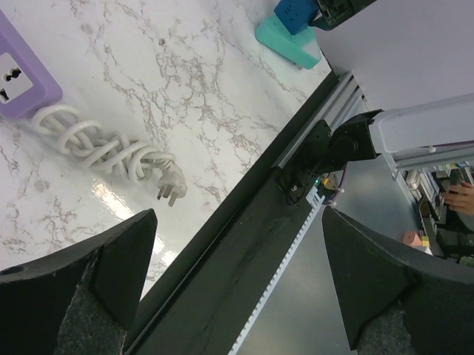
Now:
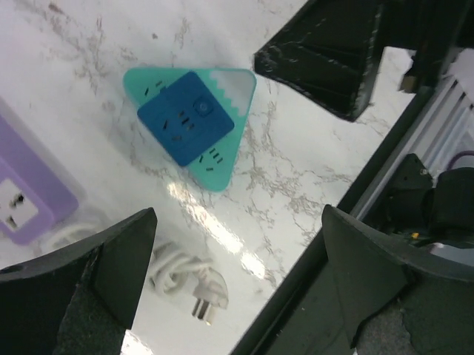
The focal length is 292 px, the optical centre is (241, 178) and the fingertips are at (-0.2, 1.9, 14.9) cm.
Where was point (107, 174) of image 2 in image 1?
[82, 84]
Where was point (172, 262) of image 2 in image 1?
[145, 148]
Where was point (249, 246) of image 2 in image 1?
[200, 166]
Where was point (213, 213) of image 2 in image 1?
[171, 133]
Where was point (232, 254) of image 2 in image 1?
[186, 169]
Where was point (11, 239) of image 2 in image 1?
[0, 111]
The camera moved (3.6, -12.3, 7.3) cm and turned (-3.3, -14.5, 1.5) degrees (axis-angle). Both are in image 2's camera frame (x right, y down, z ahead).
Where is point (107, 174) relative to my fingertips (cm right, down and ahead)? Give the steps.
Same point in image 1: (82, 84)
Lens distortion: small
Corrected for the turn = (82, 84) rotated by (3.3, 14.5, -1.5) degrees = (164, 78)
Disparity in y = 78 - 174 = -96 px
Pixels from centre = 78 - 178 = -100 px
Depth = (focal length × move down - pixels from centre × move ahead) / disparity = (292 × (-12.3) - (-100) × 7.3) / (-96) = (-3591.6 - (-730)) / (-96) = -2861.6 / (-96) = 29.8 cm
Right of the camera = (x - centre x) × depth / focal length = (107 - 241) × 29.8 / 292 = -13.7 cm
Down from the camera = (y - centre y) × depth / focal length = (174 - 178) × 29.8 / 292 = -0.4 cm
Offset = (right, down, depth) - fingertips = (-13.7, -0.4, 29.8) - (-0.2, 1.9, 14.9) = (-13.5, -2.3, 14.9) cm
Between the fingers? no
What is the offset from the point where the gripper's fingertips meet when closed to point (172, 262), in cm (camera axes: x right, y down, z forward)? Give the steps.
Same point in image 1: (145, 148)
Lens distortion: small
Corrected for the turn = (145, 148) rotated by (3.3, 14.5, -1.5) degrees = (221, 134)
Disparity in y = 134 - 262 = -128 px
Pixels from centre = 134 - 178 = -44 px
Depth = (focal length × move down - pixels from centre × move ahead) / disparity = (292 × (-12.3) - (-44) × 7.3) / (-128) = (-3591.6 - (-321.2)) / (-128) = -3270.4 / (-128) = 25.6 cm
Right of the camera = (x - centre x) × depth / focal length = (172 - 241) × 25.6 / 292 = -6.0 cm
Down from the camera = (y - centre y) × depth / focal length = (262 - 178) × 25.6 / 292 = 7.4 cm
Offset = (right, down, depth) - fingertips = (-6.0, 7.4, 25.6) - (-0.2, 1.9, 14.9) = (-5.8, 5.5, 10.7) cm
Between the fingers? no
